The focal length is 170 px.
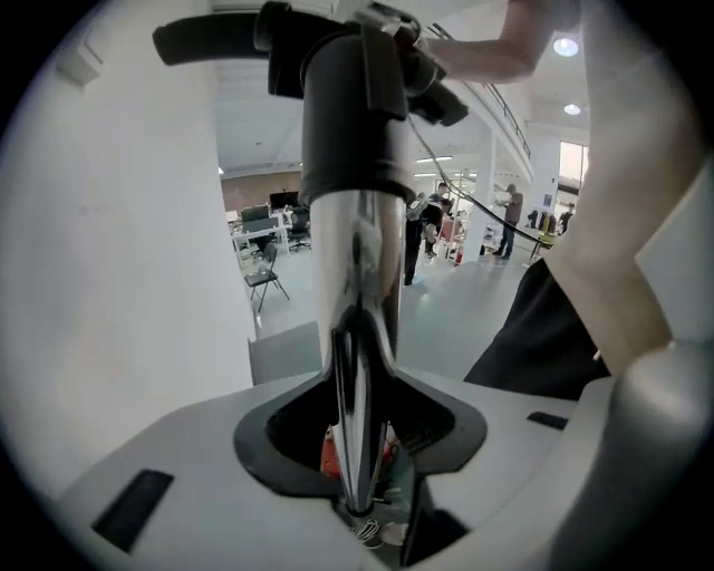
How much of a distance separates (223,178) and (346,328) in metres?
6.518

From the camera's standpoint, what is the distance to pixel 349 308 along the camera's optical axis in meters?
0.076

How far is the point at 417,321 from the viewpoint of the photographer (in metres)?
1.554

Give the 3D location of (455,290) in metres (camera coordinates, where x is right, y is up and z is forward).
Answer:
(1.321, -0.046, 2.061)

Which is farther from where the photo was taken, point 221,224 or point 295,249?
point 295,249

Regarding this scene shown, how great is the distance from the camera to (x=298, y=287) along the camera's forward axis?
2.481 m

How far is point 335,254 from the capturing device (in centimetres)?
7.4

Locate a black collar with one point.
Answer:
[354,123]

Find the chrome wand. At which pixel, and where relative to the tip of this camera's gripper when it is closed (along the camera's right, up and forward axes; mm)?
(354, 269), offset (-9, 61, -37)

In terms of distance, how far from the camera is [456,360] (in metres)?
1.142

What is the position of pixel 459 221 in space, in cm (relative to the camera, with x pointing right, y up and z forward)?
(260.0, 167.5, 374.2)

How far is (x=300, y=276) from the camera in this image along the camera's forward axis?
280.4cm

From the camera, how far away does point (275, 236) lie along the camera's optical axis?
3.669m

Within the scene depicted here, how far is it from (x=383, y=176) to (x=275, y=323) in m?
1.989

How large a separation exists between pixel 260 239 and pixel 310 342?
10.388 ft

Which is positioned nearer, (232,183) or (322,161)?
(322,161)

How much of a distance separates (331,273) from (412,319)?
163.4 cm

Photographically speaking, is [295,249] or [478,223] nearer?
[478,223]

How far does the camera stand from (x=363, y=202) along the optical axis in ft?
0.218
